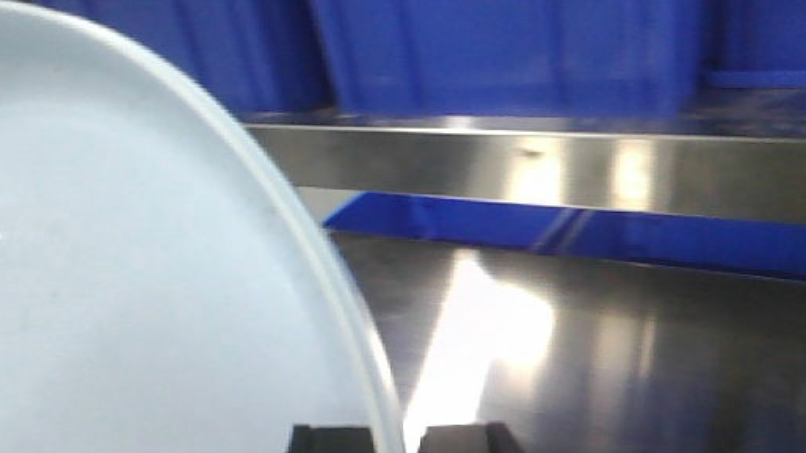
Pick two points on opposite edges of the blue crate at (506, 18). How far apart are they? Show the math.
Physical size: about 32.3 cm
Edge pixels: (317, 18), (700, 18)
Apparent size = 700 - 317 = 383 px
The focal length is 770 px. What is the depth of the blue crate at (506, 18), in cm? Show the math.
Depth = focal length * physical size / apparent size = 770 * 32.3 / 383 = 64.9 cm
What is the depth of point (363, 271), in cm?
70.8
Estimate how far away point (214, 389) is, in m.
0.143
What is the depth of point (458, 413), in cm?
49.2
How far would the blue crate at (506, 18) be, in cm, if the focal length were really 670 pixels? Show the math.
Depth = focal length * physical size / apparent size = 670 * 32.3 / 383 = 56.5 cm
